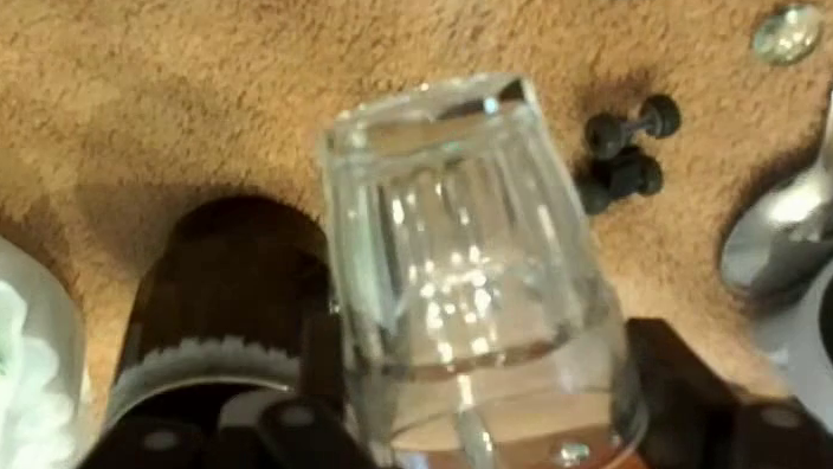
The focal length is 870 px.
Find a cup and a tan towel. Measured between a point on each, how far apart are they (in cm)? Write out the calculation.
Cup: at (485, 361), depth ≈ 13.9 cm
Tan towel: at (165, 38), depth ≈ 24.7 cm
Gap in the image plane ≈ 10.8 cm
Depth gap = 24.7 - 13.9 = 10.8 cm
Straight-line distance = √(gap in the image plane² + depth gap²) = √(10.8² + 10.8²) = 15.3 cm
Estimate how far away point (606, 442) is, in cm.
14.4
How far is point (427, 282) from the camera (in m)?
0.140
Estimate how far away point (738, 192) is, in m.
0.280
